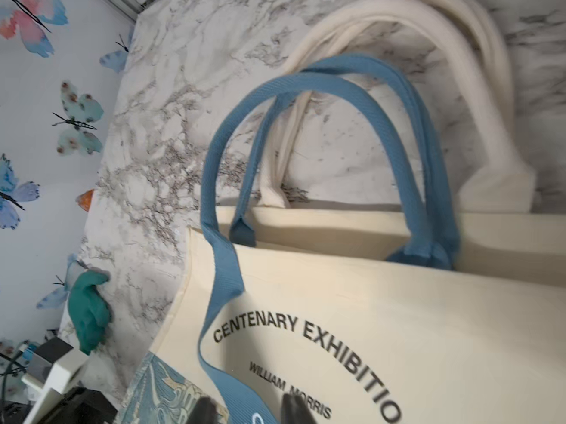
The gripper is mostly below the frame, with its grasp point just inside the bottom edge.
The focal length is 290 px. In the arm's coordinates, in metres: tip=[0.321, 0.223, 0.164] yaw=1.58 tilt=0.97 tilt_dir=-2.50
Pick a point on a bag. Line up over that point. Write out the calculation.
Bag: at (473, 386)
Spot straight below the gripper: (366, 378)
Gap right in the image: about 0.055 m
Gap up in the image: about 0.002 m
Image right, in the arm's axes = (cos(yaw), sin(yaw)) = (cos(1.58), sin(1.58)) = (-0.009, 1.000)
Image up, in the arm's axes = (-sin(yaw), cos(yaw)) = (-1.000, -0.009)
Move = gap right * image right + gap up * image up = 0.055 * (-0.009, 1.000) + 0.002 * (-1.000, -0.009) = (-0.002, 0.055) m
Goal = tip + move = (0.321, 0.223) + (-0.002, 0.055) = (0.319, 0.278) m
Distance to move = sqrt((-0.002)^2 + 0.055^2) = 0.055 m
Lined up already (within 0.02 m)? 0.055 >= 0.02, so no
